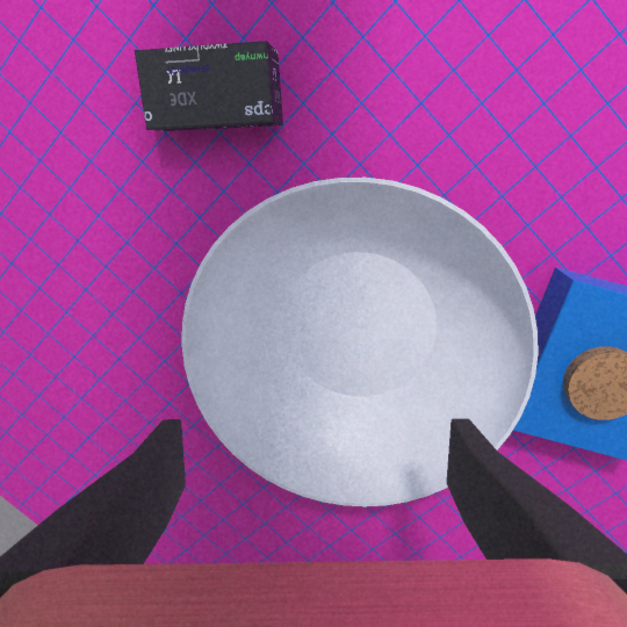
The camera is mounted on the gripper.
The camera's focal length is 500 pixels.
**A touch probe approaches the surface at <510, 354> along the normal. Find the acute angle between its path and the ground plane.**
32 degrees.

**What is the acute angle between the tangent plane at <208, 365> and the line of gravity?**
27 degrees.

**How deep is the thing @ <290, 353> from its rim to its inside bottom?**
4 cm.

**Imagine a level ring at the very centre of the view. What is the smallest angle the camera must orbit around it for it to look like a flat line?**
70 degrees.

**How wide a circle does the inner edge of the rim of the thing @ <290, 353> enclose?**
14 cm.

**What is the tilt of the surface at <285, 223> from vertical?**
45 degrees.

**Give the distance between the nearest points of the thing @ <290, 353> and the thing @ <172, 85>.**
3 cm.

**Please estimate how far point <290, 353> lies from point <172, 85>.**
13 cm.

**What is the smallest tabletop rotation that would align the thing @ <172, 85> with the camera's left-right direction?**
3 degrees.

